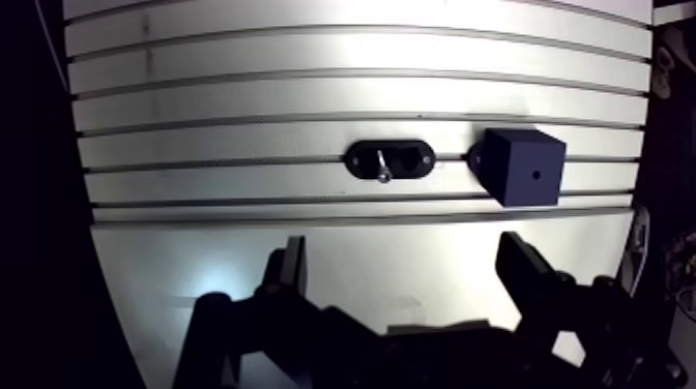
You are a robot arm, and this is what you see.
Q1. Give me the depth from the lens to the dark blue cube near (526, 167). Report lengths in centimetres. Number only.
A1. 39.4

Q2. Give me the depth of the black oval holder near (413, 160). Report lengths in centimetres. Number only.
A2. 44.2

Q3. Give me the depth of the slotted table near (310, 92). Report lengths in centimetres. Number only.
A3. 43.1

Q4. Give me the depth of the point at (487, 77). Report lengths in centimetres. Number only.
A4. 43.3

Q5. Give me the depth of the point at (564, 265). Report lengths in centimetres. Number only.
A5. 51.3

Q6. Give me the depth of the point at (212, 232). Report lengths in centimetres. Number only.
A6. 47.5

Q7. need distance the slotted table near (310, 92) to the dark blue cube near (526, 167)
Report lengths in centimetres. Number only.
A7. 25.2

